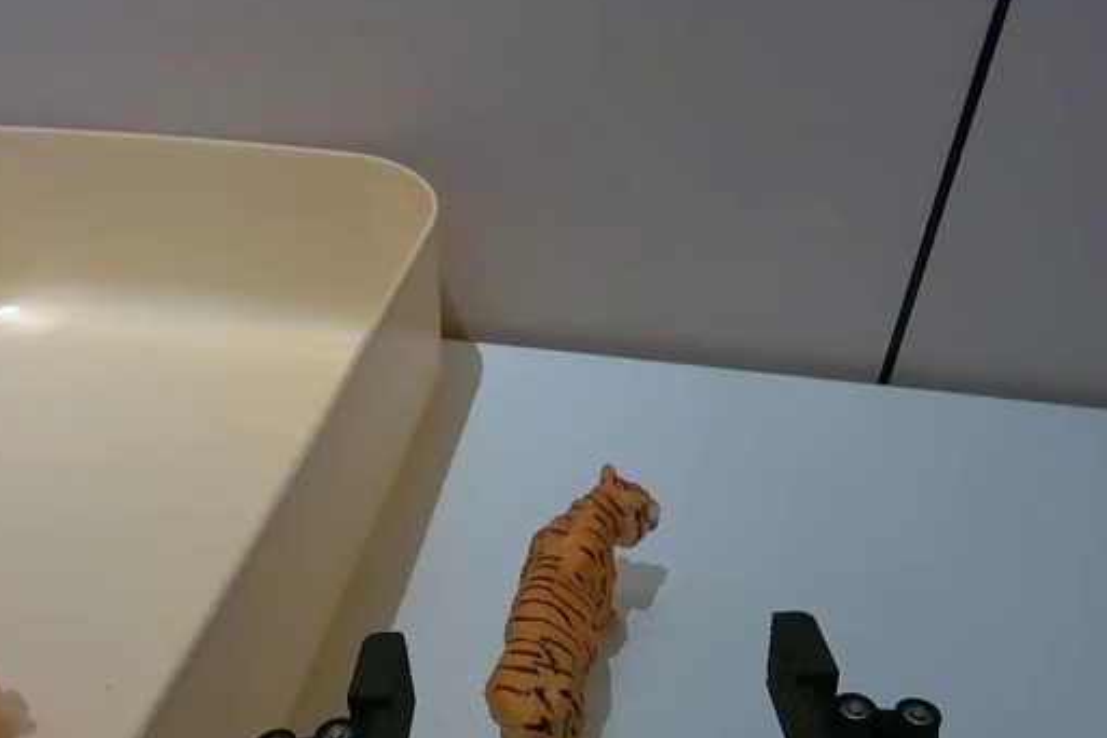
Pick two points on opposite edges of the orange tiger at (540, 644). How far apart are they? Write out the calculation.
True span: about 2.4 cm
Endpoints: (506, 632), (593, 662)
Apparent span = sqrt((593 - 506)^2 + (662 - 632)^2) = 92 px
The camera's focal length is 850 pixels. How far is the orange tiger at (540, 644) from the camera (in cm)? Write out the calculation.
Distance = focal length * true span / apparent span = 850 * 2.4 / 92 = 22.2 cm
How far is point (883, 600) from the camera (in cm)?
28.9
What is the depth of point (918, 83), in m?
0.30
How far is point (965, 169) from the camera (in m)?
0.31
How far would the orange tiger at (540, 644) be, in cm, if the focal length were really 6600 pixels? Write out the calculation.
Distance = focal length * true span / apparent span = 6600 * 2.4 / 92 = 172.2 cm
